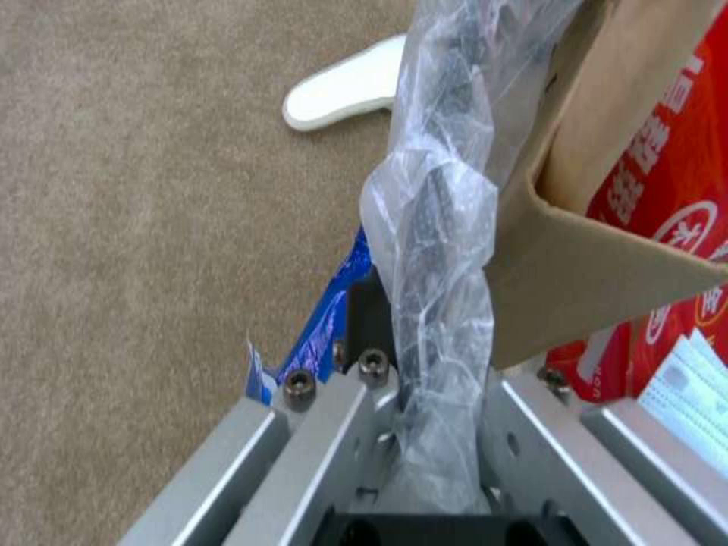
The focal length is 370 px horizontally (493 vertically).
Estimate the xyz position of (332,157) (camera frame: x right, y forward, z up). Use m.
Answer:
(-0.040, 0.488, 0.117)

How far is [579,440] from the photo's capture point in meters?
0.07

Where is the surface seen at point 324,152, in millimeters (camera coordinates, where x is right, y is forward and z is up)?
(-51, 489, 122)

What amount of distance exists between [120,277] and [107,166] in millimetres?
118

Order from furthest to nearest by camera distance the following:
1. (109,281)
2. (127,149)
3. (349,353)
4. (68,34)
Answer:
(68,34)
(127,149)
(109,281)
(349,353)

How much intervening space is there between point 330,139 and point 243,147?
4.46 inches

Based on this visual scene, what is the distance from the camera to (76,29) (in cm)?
50.7

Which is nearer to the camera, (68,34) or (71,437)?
(71,437)

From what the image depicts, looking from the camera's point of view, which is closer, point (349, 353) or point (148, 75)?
point (349, 353)

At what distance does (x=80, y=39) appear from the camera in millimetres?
502

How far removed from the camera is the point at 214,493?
0.215 ft

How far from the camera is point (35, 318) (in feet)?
1.26

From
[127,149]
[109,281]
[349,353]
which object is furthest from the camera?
[127,149]

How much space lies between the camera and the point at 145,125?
47.2 cm

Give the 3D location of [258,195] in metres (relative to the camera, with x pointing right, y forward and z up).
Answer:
(-0.129, 0.458, 0.075)

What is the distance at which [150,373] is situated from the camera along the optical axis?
380 mm

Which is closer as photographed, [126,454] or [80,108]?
[126,454]

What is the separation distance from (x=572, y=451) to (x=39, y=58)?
670 mm

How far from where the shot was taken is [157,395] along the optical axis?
37.5 centimetres

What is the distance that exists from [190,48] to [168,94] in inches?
2.68

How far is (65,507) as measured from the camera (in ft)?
1.10

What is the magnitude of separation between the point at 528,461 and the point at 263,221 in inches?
16.08

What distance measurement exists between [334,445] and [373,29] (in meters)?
0.58
